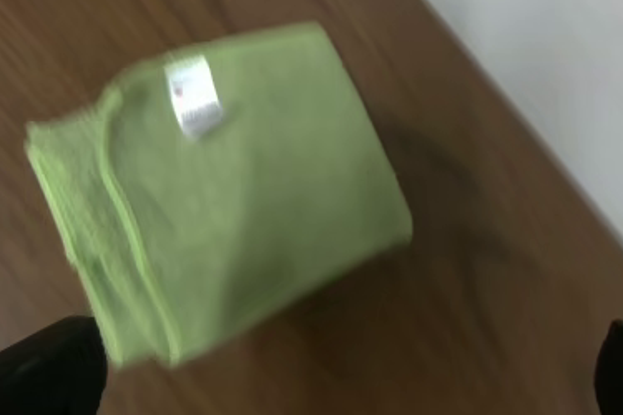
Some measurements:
lateral correction for the cloth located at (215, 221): left
fingertip plane to the cloth: 12.4cm
